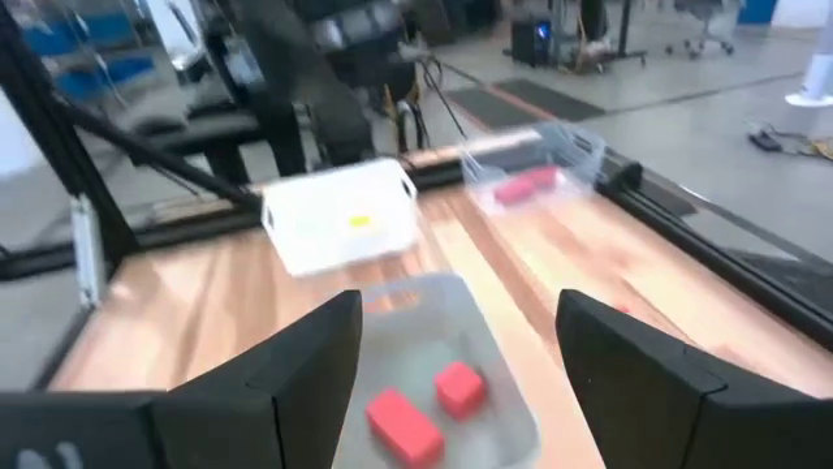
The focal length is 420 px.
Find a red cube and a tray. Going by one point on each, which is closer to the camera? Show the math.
Red cube: at (461, 386), depth ≈ 34.2 cm
Tray: at (430, 334), depth ≈ 42.0 cm
Compare the depths: 34.2 < 42.0
Closer to the camera: red cube
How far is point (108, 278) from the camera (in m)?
0.590
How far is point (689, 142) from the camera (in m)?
2.734
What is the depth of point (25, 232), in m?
2.430
